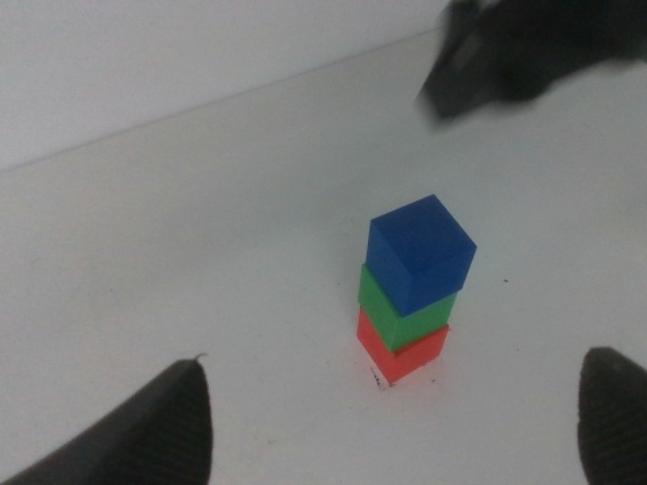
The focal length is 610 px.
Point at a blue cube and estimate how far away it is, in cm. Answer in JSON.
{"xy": [421, 251], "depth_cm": 37.8}
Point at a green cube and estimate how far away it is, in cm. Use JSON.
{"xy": [399, 329], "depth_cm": 41.8}
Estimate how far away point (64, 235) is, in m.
0.55
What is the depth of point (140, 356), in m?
0.49
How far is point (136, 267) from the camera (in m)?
0.54
